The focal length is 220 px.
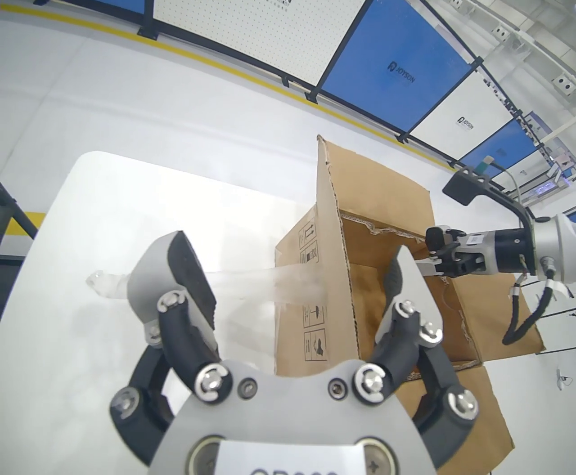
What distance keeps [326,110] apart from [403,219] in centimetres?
231.6

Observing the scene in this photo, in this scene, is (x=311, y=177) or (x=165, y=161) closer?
(x=165, y=161)

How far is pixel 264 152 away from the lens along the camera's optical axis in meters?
1.51

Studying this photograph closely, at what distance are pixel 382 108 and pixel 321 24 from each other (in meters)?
1.17

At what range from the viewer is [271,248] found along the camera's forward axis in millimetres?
441

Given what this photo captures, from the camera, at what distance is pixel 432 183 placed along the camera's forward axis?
108.12 inches

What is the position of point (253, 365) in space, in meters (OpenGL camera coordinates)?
(-0.062, -0.199, -0.330)

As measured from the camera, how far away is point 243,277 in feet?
1.23

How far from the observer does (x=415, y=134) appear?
2.88 metres

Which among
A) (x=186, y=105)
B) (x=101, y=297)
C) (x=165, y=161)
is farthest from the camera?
(x=186, y=105)

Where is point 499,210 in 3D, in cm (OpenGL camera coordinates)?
(398.7, 53.6, -394.6)

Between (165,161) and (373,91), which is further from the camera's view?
(373,91)

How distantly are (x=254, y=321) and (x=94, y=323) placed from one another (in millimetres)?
218

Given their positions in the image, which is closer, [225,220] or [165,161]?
[225,220]

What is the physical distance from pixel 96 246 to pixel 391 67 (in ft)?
9.08

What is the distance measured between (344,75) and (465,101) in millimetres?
1664

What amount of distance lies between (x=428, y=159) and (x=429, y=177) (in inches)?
20.86

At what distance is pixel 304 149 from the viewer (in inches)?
69.44

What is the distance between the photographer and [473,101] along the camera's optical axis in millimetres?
2505

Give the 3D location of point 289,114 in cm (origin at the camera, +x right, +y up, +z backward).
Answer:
(-4.0, 110.6, -190.1)

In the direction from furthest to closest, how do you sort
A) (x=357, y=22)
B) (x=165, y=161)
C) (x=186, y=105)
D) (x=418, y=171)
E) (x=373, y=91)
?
1. (x=418, y=171)
2. (x=373, y=91)
3. (x=357, y=22)
4. (x=186, y=105)
5. (x=165, y=161)

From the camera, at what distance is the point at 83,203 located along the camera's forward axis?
0.32 meters

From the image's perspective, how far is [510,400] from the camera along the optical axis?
158.2 centimetres
